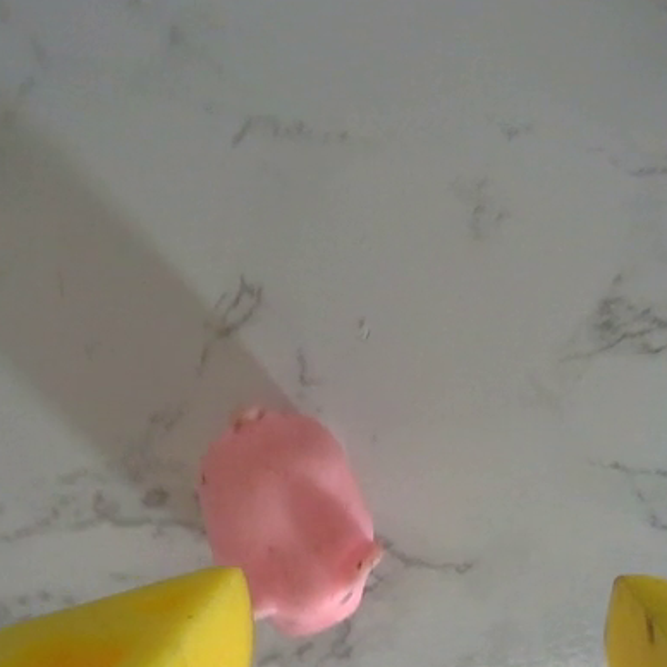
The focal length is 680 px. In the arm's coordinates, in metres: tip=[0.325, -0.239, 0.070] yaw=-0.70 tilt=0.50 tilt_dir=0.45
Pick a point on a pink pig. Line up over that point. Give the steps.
Pink pig: at (284, 507)
Where the gripper would land: (378, 512)
Offset right in the image ≈ -0.021 m
Offset up in the image ≈ 0.006 m
Image right, in the arm's axes = (cos(yaw), sin(yaw)) = (cos(-0.70), sin(-0.70)) = (0.765, -0.644)
Image up, in the arm's axes = (-sin(yaw), cos(yaw)) = (0.644, 0.765)
Move = offset right × image right + offset up × image up = -0.021 × (0.765, -0.644) + 0.006 × (0.644, 0.765) = (-0.012, 0.018) m
New position = tip + move = (0.325, -0.239) + (-0.012, 0.018) = (0.313, -0.221) m
Length of the move = √((-0.012)² + 0.018²) = 0.022 m
Lined up to begin with (within 0.02 m)? 0.022 ≥ 0.02, so no
